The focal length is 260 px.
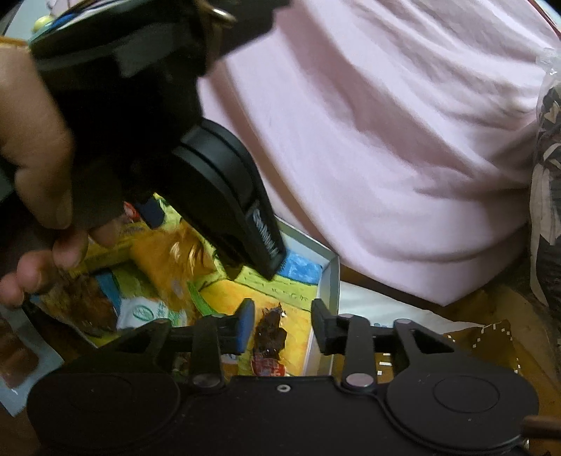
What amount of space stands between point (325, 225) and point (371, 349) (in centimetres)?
26.1

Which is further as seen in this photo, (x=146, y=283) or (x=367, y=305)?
(x=367, y=305)

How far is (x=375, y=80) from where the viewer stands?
296 millimetres

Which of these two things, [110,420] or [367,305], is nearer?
[110,420]

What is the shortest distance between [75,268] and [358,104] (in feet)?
1.238

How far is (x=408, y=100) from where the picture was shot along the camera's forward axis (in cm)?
31.0

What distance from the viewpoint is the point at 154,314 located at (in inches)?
6.18

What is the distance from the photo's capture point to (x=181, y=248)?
0.740 ft

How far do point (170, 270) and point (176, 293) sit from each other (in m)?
0.024

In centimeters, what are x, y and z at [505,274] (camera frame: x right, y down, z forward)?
(43.6, 6.4, 37.8)

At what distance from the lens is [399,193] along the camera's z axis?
1.168ft

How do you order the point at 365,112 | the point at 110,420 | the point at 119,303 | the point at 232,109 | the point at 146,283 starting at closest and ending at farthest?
1. the point at 110,420
2. the point at 119,303
3. the point at 146,283
4. the point at 232,109
5. the point at 365,112

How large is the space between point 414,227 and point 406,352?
328mm

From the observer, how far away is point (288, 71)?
31.6 cm

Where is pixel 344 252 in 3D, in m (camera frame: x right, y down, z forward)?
(0.077, 0.013, 0.333)

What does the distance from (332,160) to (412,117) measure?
0.138m

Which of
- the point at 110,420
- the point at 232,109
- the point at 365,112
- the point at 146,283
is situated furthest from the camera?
the point at 365,112

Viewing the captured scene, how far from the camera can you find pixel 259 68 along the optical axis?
290 mm

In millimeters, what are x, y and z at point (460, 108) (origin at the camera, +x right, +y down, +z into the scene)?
(299, -227, 329)

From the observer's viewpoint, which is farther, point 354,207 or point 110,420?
point 354,207

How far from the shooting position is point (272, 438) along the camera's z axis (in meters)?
0.039

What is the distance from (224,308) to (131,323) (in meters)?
0.095

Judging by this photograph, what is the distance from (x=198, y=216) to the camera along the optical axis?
0.109 meters
